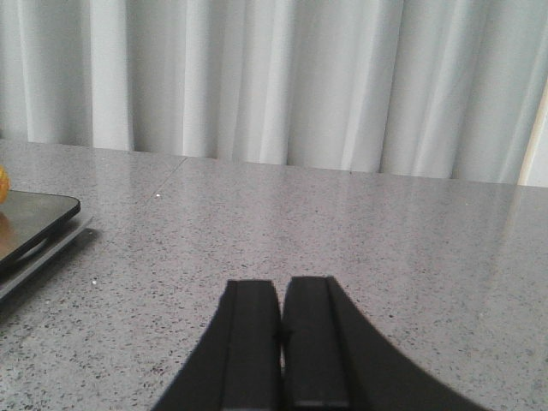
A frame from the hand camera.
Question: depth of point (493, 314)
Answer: Roughly 33 centimetres

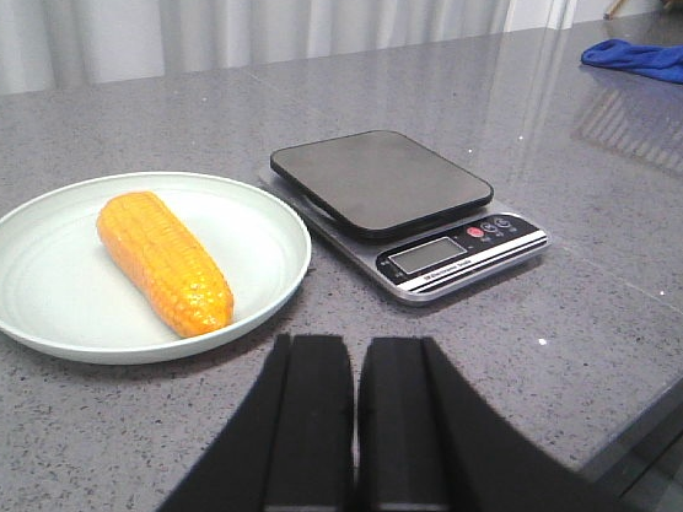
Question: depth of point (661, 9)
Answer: Roughly 144 centimetres

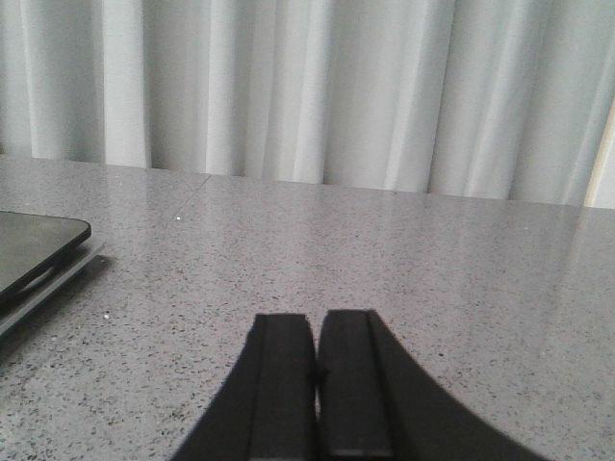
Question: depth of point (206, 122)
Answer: Roughly 71 centimetres

